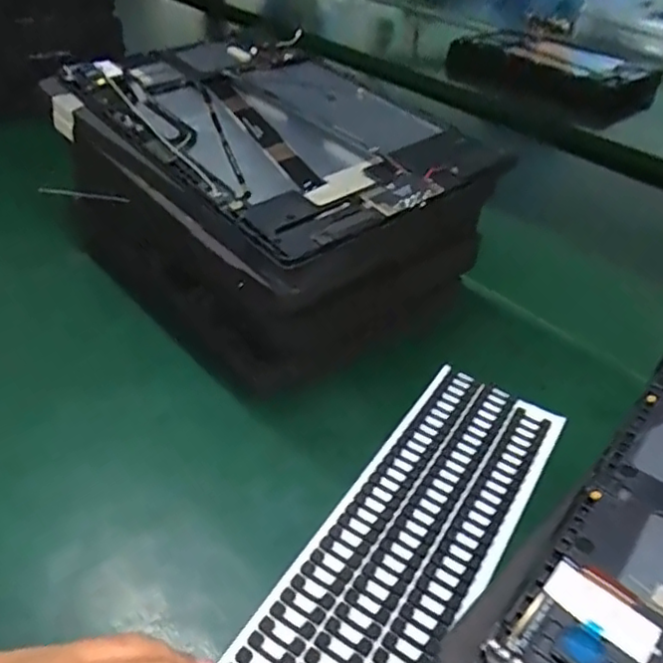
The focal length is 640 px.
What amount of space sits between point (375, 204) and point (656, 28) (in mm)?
922

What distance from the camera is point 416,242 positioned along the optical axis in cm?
32.2

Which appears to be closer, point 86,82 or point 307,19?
point 86,82

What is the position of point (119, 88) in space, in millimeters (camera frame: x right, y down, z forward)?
(-126, -145, 383)

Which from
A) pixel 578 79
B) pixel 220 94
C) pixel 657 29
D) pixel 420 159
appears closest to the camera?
pixel 420 159

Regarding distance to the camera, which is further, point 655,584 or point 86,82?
point 86,82

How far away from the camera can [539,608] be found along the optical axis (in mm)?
140

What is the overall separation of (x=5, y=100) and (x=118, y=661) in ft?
2.075

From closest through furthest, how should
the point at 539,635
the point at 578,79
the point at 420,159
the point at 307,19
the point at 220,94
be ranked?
the point at 539,635, the point at 420,159, the point at 220,94, the point at 578,79, the point at 307,19

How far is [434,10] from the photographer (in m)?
1.261

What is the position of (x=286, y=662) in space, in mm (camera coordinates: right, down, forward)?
(-16, 120, 235)

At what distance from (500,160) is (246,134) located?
0.446 ft

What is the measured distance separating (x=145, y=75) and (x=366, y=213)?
193 millimetres

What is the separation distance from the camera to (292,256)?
0.270 meters

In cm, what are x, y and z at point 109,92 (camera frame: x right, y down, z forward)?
(-13.2, -14.2, 38.3)

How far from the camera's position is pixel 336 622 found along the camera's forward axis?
24.7 cm

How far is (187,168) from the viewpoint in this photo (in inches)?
12.58

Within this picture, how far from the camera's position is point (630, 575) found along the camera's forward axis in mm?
150

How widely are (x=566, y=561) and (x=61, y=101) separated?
36.7 cm

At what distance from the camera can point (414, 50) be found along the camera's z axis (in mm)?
1416

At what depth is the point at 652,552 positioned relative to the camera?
0.509 feet

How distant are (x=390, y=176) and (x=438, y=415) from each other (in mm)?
126

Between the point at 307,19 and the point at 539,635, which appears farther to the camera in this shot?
the point at 307,19
